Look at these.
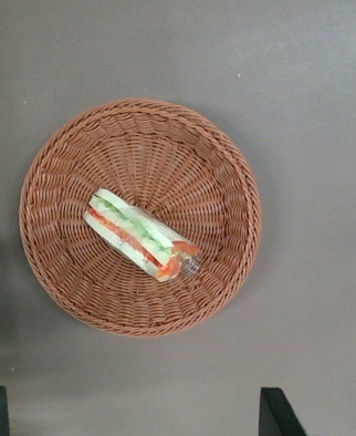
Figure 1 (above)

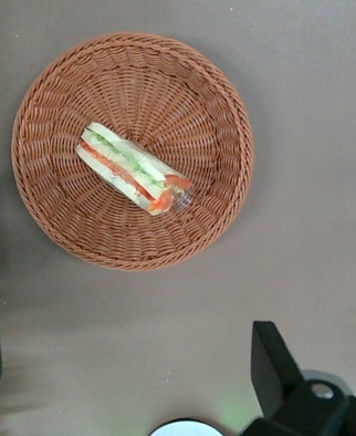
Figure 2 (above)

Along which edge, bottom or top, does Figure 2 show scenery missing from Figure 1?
Bottom

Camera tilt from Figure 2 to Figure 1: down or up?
Up

